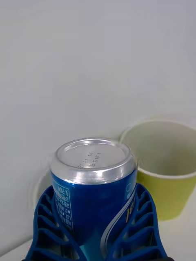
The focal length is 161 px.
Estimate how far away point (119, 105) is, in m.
0.395
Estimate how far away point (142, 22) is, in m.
0.339
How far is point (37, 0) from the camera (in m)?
0.251
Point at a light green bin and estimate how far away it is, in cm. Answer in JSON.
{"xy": [167, 192], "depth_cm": 35.7}
